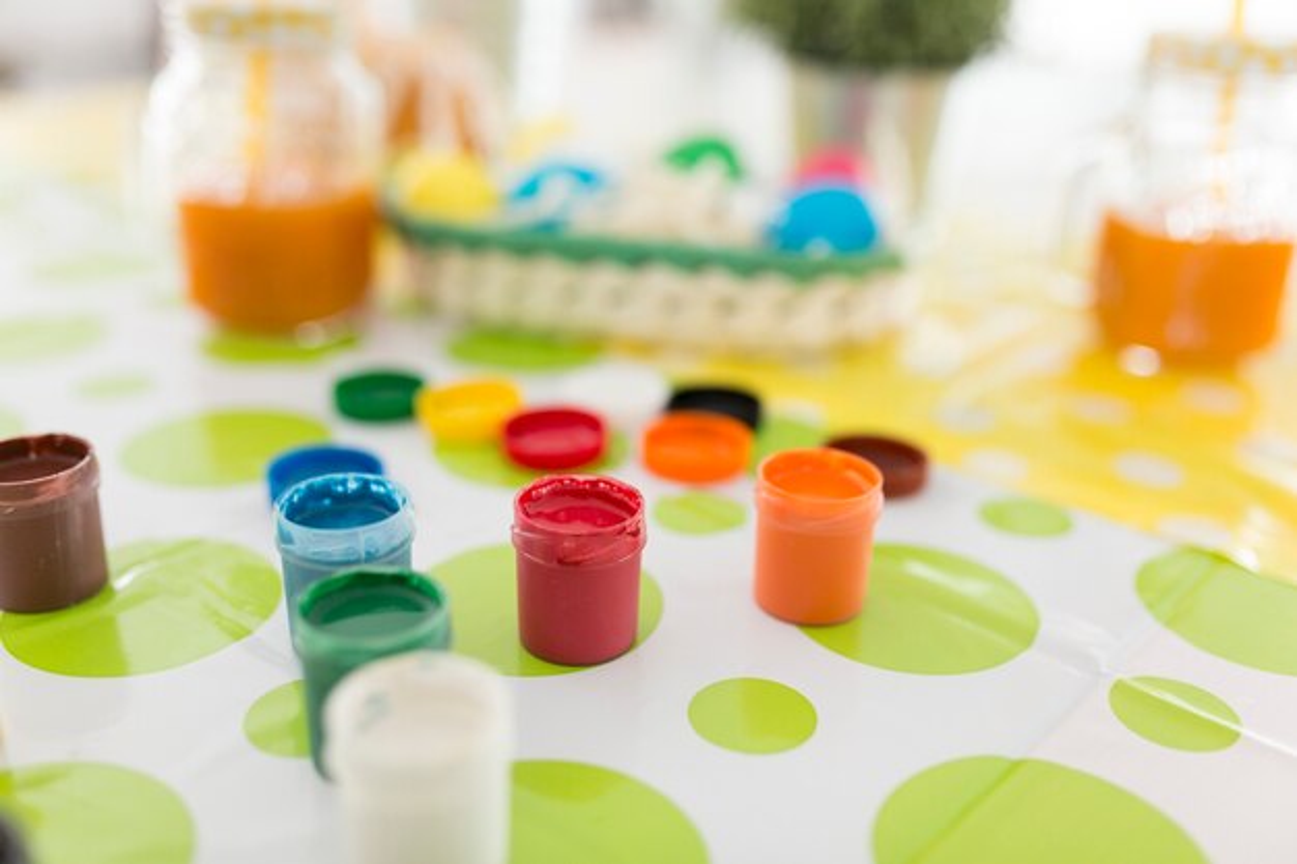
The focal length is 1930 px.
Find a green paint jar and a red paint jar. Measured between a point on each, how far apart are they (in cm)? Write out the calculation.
Green paint jar: at (361, 630), depth ~ 40.4 cm
Red paint jar: at (579, 568), depth ~ 43.0 cm
Difference in the image plane ~ 4.6 cm
Depth difference = 43.0 - 40.4 = 2.6 cm
Total distance = sqrt(difference in the image plane**2 + depth difference**2) = sqrt(4.6**2 + 2.6**2) = 5.3 cm
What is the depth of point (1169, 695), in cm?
43.8
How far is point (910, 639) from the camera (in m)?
0.46
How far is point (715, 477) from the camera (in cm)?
51.9
